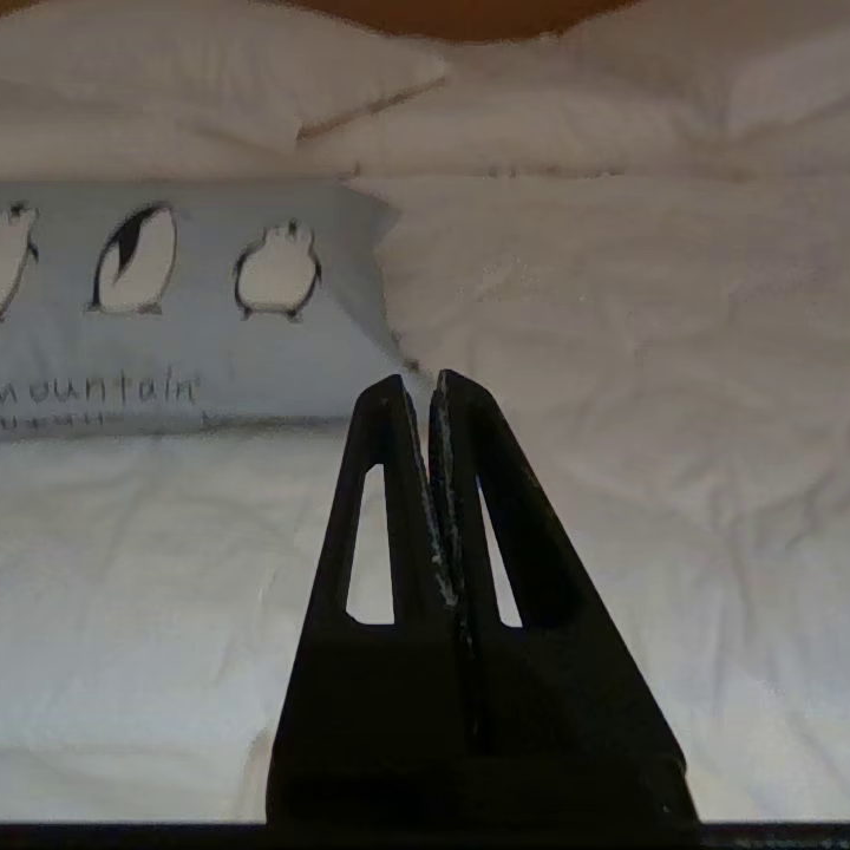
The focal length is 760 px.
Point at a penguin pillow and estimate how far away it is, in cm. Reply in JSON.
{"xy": [15, 311], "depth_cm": 56.8}
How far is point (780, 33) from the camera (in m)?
1.157
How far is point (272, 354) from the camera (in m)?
0.582
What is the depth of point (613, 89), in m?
1.236
